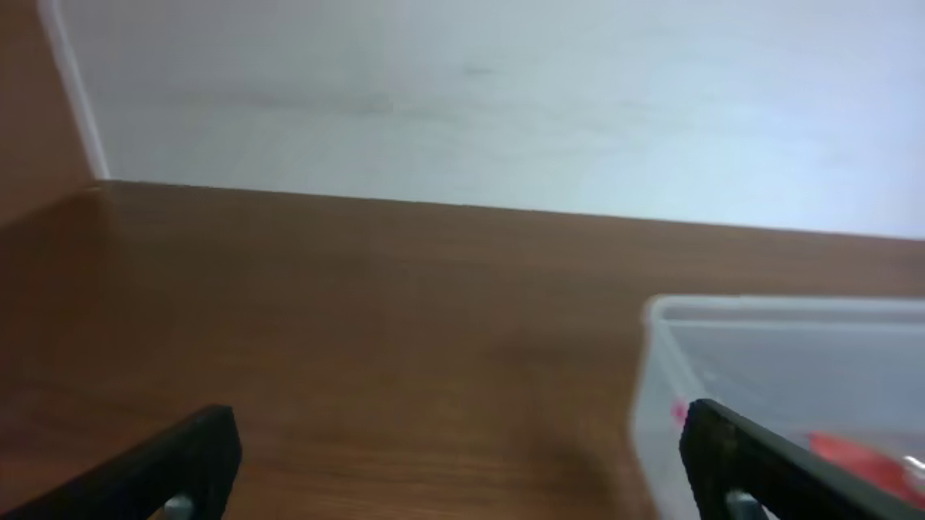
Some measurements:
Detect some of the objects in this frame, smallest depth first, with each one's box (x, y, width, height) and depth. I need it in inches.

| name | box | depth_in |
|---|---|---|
| red object | [809, 432, 116, 76] | 10.2 |
| white plastic bin | [632, 296, 293, 224] | 11.7 |

